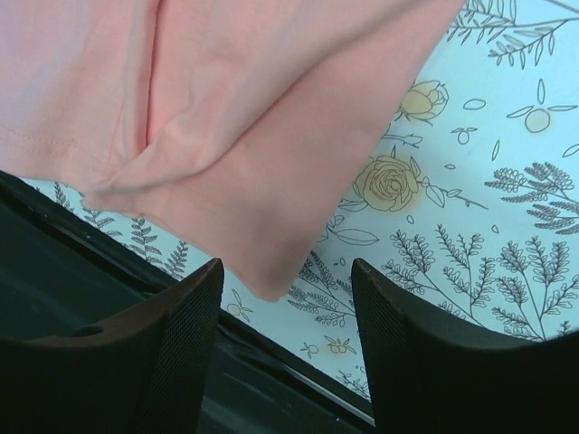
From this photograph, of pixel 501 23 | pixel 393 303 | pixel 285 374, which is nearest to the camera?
pixel 393 303

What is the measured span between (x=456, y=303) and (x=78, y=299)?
239 mm

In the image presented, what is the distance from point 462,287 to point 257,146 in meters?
0.122

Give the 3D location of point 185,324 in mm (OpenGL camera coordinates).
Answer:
(-28, -28, -95)

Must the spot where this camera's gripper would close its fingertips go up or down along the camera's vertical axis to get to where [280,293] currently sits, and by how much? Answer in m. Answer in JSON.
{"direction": "down", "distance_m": 0.021}

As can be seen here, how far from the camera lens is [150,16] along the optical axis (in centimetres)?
17.0

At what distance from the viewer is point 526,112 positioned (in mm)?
144

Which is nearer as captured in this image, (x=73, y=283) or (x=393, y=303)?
(x=393, y=303)

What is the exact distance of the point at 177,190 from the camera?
7.48 inches

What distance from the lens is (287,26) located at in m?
0.157

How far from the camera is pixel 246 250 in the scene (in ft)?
0.631

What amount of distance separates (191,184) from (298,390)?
140mm

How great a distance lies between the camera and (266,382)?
0.222 meters

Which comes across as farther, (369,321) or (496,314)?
(496,314)

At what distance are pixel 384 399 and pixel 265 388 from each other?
0.477 feet

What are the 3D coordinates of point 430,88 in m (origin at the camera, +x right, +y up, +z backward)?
(0.060, 0.057, -0.151)

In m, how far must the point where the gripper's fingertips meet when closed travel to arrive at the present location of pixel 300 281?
0.048

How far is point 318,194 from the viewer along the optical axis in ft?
0.581

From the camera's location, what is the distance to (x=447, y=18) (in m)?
0.142

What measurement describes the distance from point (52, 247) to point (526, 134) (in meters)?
0.278

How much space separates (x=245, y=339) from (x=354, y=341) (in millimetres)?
66

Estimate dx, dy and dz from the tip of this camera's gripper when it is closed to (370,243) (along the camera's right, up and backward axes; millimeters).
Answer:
(42, 8, -29)

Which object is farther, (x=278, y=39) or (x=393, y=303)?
(x=278, y=39)

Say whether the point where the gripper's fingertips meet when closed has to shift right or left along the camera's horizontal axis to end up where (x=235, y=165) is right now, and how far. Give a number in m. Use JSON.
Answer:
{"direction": "left", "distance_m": 0.026}

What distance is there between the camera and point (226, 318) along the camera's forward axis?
216 mm

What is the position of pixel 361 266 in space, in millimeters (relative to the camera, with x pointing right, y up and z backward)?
(27, -17, -134)

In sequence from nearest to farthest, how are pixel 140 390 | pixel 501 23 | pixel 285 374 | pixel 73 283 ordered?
1. pixel 140 390
2. pixel 501 23
3. pixel 285 374
4. pixel 73 283
